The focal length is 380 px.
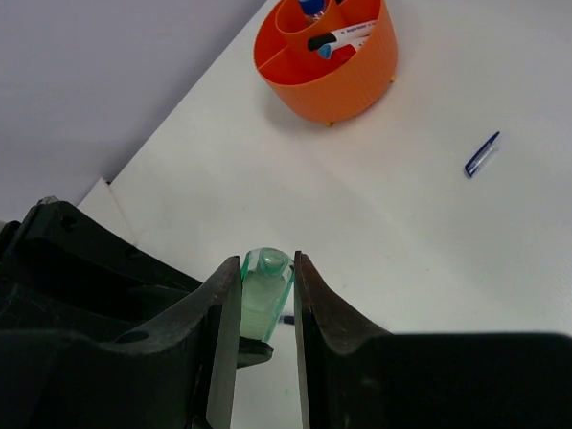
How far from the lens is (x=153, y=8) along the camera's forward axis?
544 mm

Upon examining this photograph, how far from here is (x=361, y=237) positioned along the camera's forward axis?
38.9 cm

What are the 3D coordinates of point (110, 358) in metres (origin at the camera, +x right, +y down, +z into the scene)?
(-0.019, 0.016, 0.041)

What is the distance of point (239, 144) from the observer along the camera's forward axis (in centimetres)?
52.0

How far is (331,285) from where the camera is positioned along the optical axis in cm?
38.7

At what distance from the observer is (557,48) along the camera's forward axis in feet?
1.17

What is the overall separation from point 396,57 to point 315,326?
1.300 ft

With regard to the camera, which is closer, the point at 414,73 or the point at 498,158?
the point at 498,158

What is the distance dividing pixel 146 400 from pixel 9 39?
59.5 cm

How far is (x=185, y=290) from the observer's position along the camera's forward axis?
190 millimetres

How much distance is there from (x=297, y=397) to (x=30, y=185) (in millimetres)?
540

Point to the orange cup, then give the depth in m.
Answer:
[352, 75], 0.368 m

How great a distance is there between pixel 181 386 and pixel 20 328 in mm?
115

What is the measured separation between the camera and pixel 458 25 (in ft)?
1.36

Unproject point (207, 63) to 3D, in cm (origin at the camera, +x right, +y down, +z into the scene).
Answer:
(-13.4, -25.7, 64.1)

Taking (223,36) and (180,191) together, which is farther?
(223,36)

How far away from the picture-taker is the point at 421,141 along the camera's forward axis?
1.283 feet

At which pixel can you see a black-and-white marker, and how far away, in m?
[342,33], 0.370 m

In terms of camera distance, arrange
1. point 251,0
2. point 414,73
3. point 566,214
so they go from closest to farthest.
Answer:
point 566,214 → point 414,73 → point 251,0
